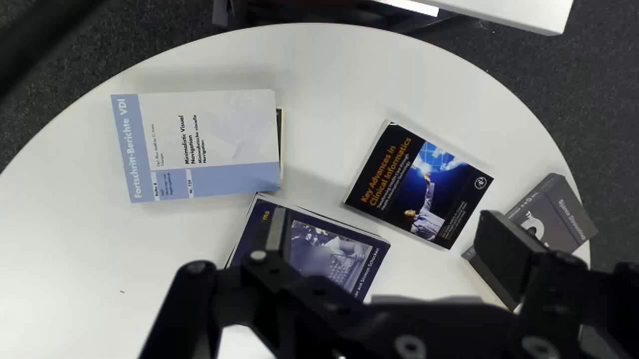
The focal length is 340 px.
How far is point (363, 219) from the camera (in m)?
0.587
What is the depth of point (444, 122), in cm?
57.0
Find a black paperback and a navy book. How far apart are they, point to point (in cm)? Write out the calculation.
Black paperback: at (420, 188), depth ≈ 58.4 cm
Navy book: at (332, 249), depth ≈ 53.2 cm
Offset across the image ≈ 17.9 cm
Depth offset = 58.4 − 53.2 = 5.2 cm
Straight-line distance = √(offset across the image² + depth offset²) = √(17.9² + 5.2²) = 18.6 cm
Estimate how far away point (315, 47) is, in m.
0.503
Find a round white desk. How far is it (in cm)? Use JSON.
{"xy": [324, 55], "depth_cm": 50.8}
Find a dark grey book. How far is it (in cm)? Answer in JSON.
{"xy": [563, 214], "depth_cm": 63.8}
